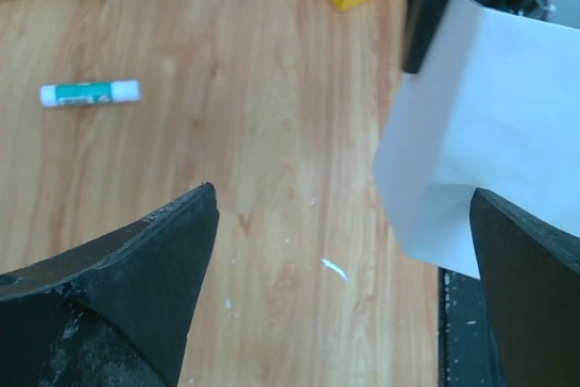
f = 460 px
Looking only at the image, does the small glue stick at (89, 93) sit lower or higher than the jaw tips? Higher.
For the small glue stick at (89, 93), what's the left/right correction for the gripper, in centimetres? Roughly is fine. Left 24 cm.
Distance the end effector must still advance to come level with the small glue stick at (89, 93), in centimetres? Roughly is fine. 22 cm.
